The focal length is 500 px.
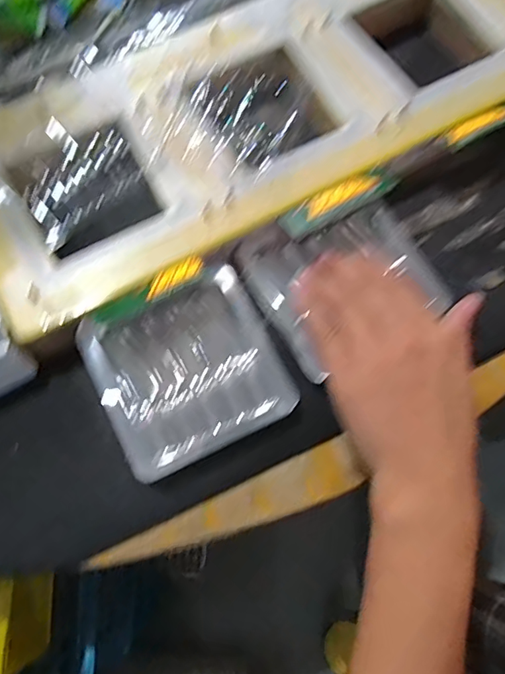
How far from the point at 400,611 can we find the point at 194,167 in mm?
288

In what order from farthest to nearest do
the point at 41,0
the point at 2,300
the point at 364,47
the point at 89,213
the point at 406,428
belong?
the point at 41,0 > the point at 364,47 > the point at 89,213 > the point at 2,300 > the point at 406,428

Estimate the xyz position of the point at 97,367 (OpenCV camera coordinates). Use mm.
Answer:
(-93, 18, 293)

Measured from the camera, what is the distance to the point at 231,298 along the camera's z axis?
0.317m

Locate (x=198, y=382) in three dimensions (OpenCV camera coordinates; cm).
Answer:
(-3.4, 2.9, 30.8)

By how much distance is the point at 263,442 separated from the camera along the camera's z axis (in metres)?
0.318

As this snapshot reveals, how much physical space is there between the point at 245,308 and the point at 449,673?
22.1 centimetres

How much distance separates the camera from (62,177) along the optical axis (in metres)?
0.330

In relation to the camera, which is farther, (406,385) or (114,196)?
(114,196)

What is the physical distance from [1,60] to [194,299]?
0.271 meters

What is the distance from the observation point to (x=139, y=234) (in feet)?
1.047

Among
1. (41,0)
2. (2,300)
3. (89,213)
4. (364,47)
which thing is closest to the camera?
(2,300)

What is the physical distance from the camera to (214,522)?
30.2cm

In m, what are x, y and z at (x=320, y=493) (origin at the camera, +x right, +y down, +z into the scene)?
(0.041, 0.095, 0.297)

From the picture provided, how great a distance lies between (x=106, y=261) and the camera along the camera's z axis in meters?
0.311

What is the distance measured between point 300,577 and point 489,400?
2.504 feet

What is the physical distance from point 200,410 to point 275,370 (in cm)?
5.3

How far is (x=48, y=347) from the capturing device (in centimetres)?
32.1

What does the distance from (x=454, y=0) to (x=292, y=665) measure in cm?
106.2

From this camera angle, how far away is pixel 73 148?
0.336 metres

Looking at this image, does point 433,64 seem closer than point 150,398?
No

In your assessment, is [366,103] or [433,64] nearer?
[366,103]

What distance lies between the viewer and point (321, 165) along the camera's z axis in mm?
336
